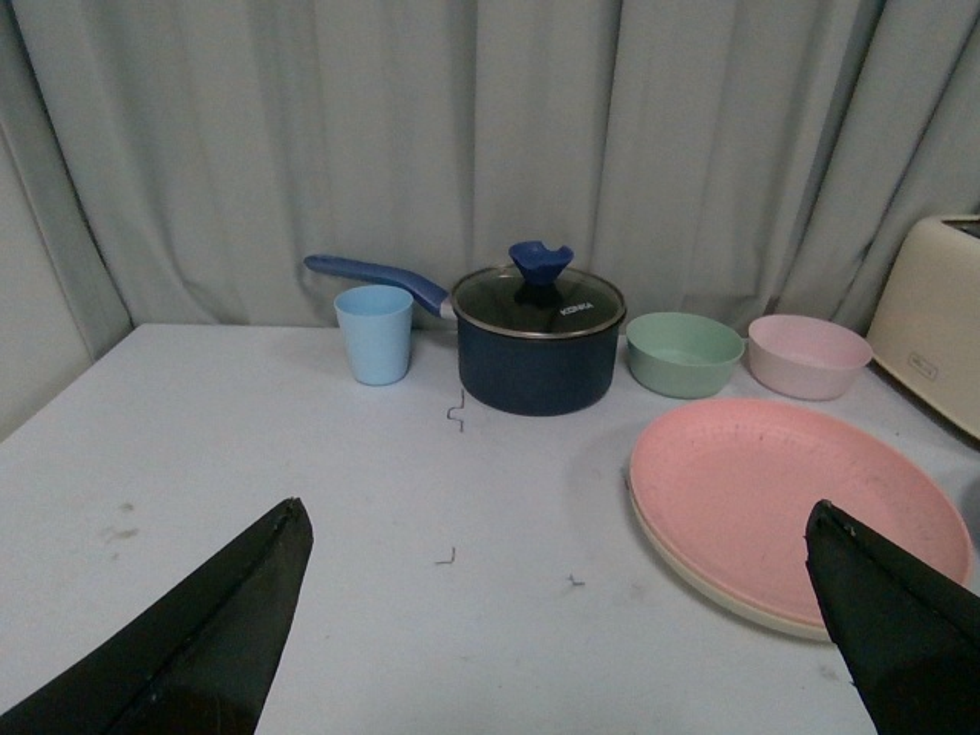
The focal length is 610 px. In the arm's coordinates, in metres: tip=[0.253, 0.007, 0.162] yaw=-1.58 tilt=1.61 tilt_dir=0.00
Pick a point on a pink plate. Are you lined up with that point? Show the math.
Pink plate: pixel (729, 473)
Where the gripper would land if lowered vertically: below the image
Offset right in the image ≈ 0.196 m
Offset up in the image ≈ 0.328 m
Image right, in the arm's axes = (cos(yaw), sin(yaw)) = (cos(-1.58), sin(-1.58)) = (-0.009, -1.000)
Image up, in the arm's axes = (-sin(yaw), cos(yaw)) = (1.000, -0.009)
Move = offset right × image right + offset up × image up = 0.196 × (-0.009, -1.000) + 0.328 × (1.000, -0.009) = (0.326, -0.199) m
Goal = tip + move = (0.253, 0.007) + (0.326, -0.199) = (0.579, -0.192) m
Distance to move = √(0.326² + (-0.199)²) = 0.382 m
Lined up (within 0.02 m)? 0.382 ≥ 0.02, so no
